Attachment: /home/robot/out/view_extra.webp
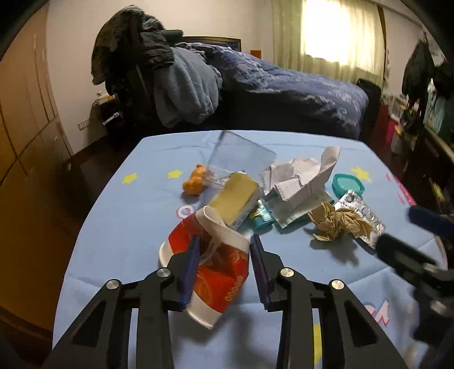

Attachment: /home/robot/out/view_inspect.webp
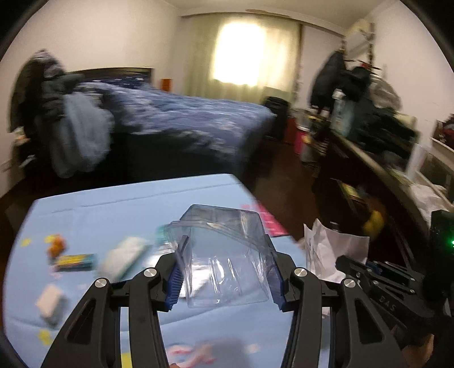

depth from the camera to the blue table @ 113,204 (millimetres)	311
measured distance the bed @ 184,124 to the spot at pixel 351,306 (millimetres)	745
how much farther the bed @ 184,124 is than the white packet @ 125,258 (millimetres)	469
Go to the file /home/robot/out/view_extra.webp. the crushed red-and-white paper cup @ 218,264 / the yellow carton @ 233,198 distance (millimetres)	78
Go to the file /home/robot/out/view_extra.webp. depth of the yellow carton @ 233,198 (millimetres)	172
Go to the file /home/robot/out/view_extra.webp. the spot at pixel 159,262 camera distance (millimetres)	152
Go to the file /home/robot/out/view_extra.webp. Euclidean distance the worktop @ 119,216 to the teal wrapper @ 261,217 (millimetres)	174
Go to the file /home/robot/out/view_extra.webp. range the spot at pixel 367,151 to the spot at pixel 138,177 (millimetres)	505
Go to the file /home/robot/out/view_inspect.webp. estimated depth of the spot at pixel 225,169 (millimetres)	641
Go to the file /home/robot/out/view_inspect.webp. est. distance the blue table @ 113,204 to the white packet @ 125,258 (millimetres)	156
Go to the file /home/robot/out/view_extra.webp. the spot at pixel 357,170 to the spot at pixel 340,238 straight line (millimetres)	177
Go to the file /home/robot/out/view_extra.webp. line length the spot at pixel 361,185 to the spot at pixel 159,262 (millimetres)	289
